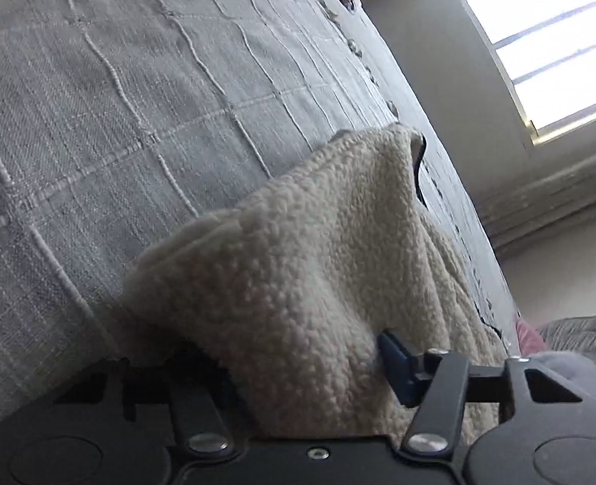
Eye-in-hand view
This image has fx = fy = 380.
Distance from the bed near (87, 72) to the cream fleece garment near (304, 289)?
around 4.9 inches
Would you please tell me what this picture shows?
A fluffy cream fleece item lies on a grey textured bedspread in front of a black gripper, with a bright window in the background.
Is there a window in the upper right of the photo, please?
Yes, there is.
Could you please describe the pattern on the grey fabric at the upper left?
It has raised, cord-like lines crossing thinner lines to form a grid.
